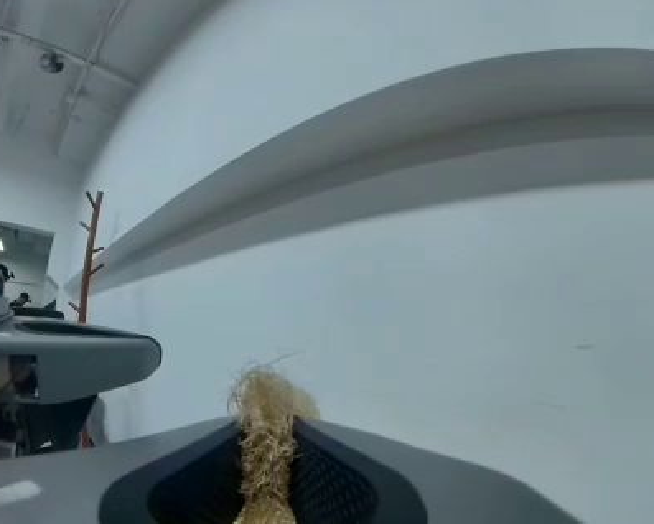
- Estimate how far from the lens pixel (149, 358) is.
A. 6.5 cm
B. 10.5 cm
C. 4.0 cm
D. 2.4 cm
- B
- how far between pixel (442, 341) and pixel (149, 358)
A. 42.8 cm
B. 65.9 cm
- A
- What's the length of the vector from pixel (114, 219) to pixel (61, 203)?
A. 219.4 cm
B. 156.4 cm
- A
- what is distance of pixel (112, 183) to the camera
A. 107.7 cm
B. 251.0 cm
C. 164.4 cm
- A
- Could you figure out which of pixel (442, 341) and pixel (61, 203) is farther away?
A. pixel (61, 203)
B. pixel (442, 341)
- A
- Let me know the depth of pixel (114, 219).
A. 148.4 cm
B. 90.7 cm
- B
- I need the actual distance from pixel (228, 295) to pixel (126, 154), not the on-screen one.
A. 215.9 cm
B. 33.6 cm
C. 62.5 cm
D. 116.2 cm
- D
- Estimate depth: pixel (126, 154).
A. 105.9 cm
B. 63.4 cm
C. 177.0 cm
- A
